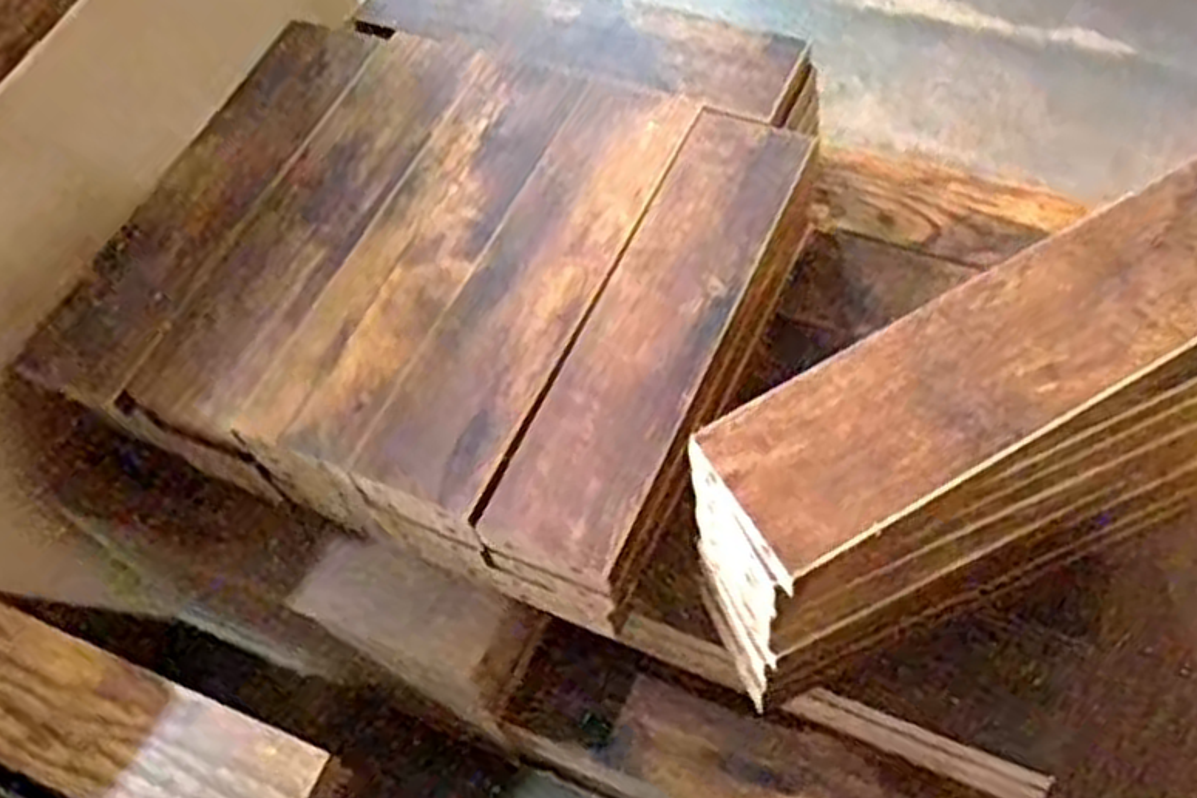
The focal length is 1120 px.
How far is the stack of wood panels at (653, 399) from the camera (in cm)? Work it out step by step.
Edge pixels: (772, 128), (530, 604)
Real span ≈ 25.2 cm
Span in the image = sqrt((772 - 530)^2 + (604 - 128)^2) = 534 px
Distance from the camera = focal length * real span / span in the image = 1120 * 25.2 / 534 = 52.9 cm
